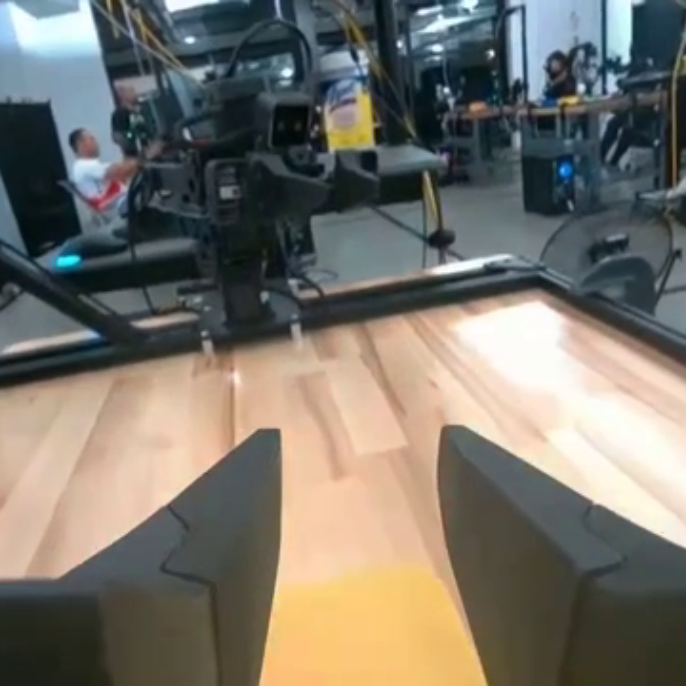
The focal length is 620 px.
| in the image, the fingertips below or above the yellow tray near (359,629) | Above |
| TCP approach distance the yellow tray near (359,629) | 9.9 centimeters |
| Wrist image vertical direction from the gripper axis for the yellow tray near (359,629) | Down |
